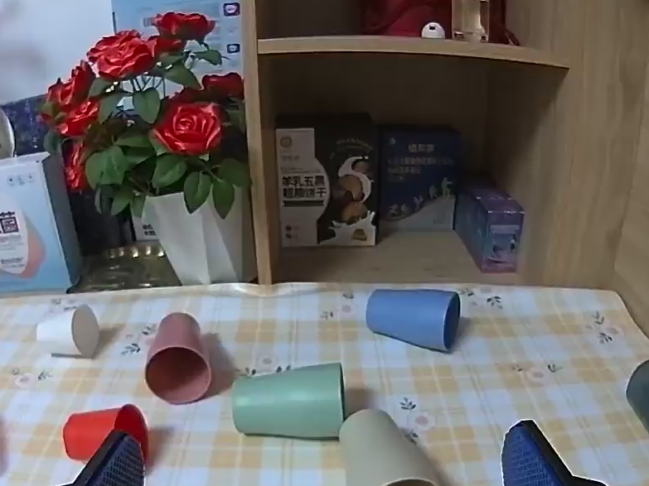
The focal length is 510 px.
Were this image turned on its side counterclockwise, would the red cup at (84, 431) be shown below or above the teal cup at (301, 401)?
below
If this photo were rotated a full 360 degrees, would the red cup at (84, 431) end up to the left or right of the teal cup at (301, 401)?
left
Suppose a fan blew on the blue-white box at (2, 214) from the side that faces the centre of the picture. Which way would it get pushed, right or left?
left
